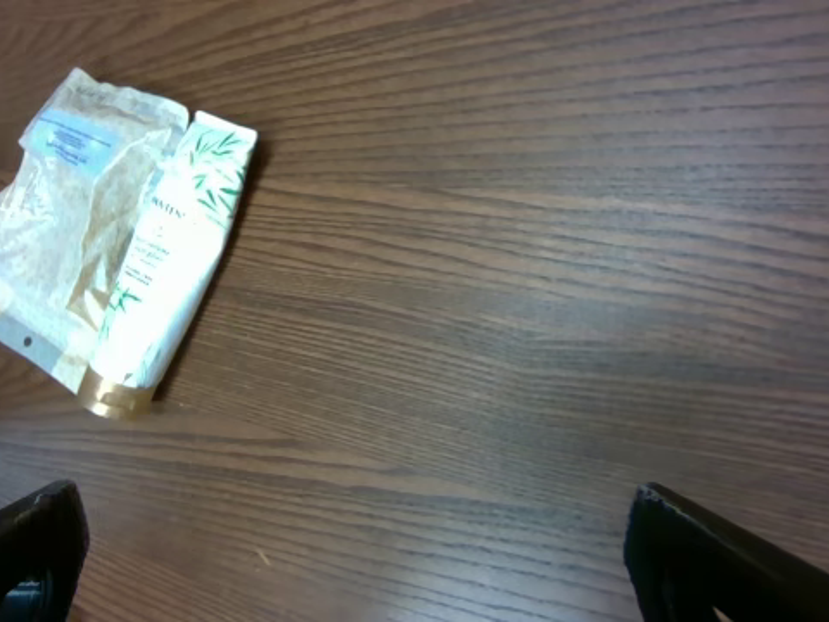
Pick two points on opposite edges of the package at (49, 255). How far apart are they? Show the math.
Physical size ~ 22.0 cm
Endpoints: (11, 348), (120, 88)
Size in pixels = sqrt((120 - 11)**2 + (348 - 88)**2) = 282 px
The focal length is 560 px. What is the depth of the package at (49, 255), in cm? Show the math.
Depth = focal length * physical size / size in pixels = 560 * 22.0 / 282 = 43.7 cm
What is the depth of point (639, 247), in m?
0.277
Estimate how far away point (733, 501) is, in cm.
26.0
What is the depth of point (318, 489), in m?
0.355
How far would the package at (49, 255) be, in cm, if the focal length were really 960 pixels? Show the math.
Depth = focal length * physical size / size in pixels = 960 * 22.0 / 282 = 74.9 cm
